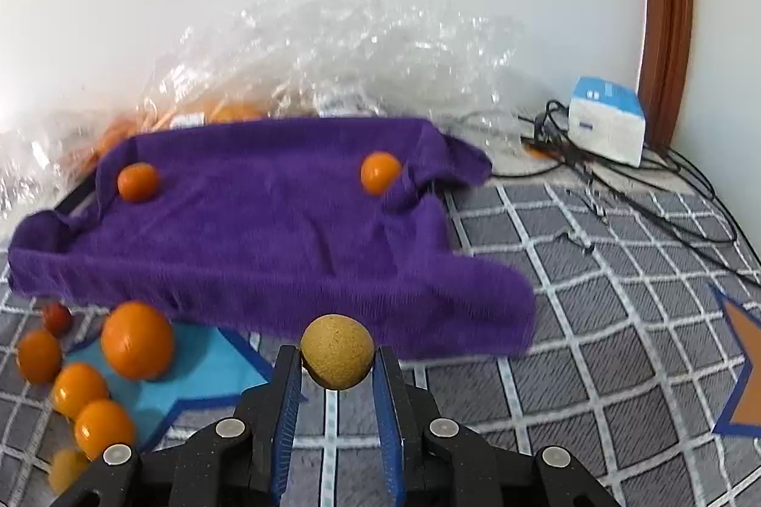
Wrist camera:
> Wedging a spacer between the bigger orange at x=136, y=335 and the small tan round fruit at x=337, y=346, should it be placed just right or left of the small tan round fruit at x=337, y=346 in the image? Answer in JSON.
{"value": "left"}
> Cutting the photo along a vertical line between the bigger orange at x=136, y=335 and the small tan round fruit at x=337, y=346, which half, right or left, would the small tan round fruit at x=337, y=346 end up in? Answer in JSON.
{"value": "right"}
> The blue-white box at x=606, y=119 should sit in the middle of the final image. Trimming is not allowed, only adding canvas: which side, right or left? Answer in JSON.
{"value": "right"}
